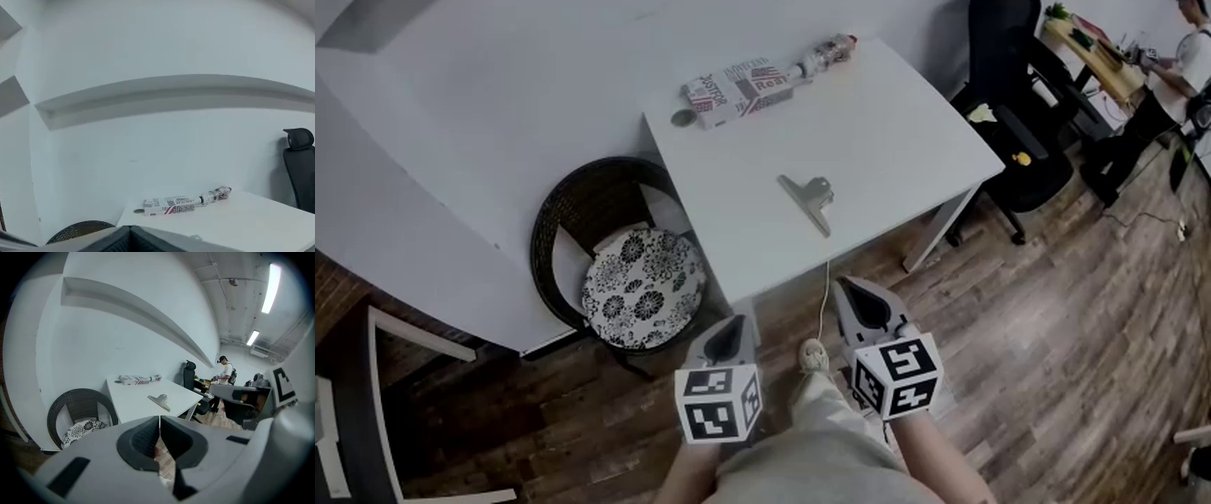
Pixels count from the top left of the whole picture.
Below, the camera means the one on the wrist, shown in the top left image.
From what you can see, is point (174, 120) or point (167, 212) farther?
point (174, 120)

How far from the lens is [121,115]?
85.7 cm

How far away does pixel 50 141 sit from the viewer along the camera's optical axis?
0.765 metres

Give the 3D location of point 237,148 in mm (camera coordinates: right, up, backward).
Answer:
(544, -128, -869)

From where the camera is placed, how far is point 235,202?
63.0 centimetres

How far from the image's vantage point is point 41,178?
23.11 inches

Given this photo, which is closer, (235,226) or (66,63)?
(235,226)

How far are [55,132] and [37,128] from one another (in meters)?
0.141

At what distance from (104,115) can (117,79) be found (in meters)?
0.256

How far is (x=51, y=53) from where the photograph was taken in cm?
76.3

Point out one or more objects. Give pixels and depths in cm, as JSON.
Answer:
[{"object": "packet", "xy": [186, 200], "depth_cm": 66.3}]

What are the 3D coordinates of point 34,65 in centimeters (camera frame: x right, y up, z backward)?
(-82.9, 50.1, -71.5)

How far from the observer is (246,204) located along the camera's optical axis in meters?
0.572

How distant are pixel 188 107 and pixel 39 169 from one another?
1042mm

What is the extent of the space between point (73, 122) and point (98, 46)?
530 mm

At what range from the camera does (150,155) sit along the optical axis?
2.638 feet

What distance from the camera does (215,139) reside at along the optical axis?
2.850 ft

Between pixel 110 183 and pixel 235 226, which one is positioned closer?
pixel 235 226
